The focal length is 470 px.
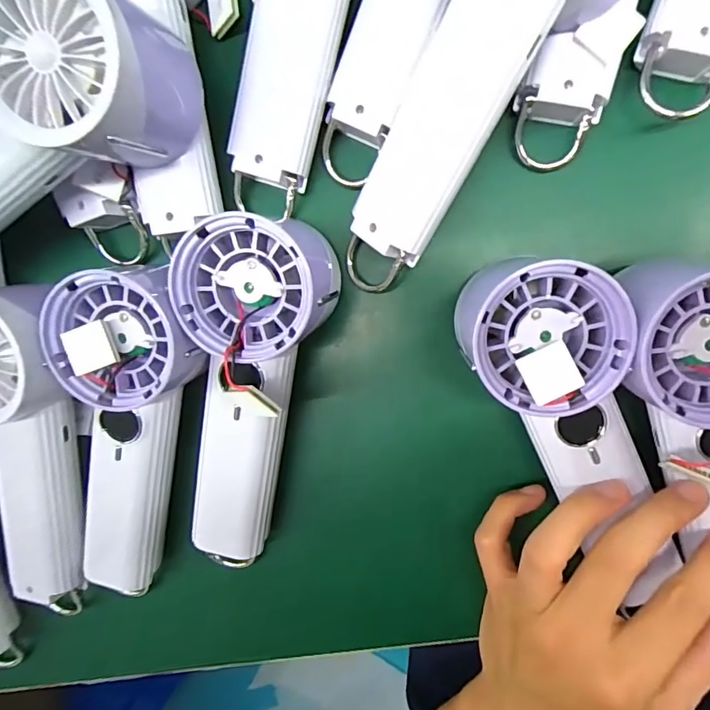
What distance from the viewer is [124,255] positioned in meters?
0.279

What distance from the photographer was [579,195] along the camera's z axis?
0.818ft

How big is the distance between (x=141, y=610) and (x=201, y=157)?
309mm

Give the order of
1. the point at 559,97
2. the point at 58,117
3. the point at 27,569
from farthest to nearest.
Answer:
1. the point at 27,569
2. the point at 559,97
3. the point at 58,117

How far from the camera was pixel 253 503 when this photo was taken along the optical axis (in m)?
0.239

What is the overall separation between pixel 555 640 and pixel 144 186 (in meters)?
0.288

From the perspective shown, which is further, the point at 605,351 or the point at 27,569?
the point at 27,569

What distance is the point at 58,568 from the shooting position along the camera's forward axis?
0.863ft

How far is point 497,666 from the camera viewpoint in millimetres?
237

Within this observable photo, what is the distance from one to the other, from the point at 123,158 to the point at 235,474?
0.520 feet

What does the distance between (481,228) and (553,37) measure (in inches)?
3.58

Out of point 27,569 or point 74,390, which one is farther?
point 27,569

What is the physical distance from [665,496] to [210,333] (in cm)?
21.4

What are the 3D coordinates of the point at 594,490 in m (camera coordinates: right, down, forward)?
(0.106, 0.060, 0.205)

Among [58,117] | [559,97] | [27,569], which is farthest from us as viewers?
[27,569]

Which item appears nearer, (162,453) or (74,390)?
(74,390)

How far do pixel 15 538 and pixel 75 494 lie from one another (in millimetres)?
42

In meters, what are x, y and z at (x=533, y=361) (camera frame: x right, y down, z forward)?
(0.073, 0.003, 0.189)

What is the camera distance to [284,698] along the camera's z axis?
107.7 centimetres

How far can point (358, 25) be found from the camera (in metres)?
0.216

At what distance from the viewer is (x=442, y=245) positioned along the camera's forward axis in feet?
0.858

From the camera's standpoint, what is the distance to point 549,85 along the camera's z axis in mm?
208

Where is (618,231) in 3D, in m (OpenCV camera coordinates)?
(0.145, -0.068, 0.253)
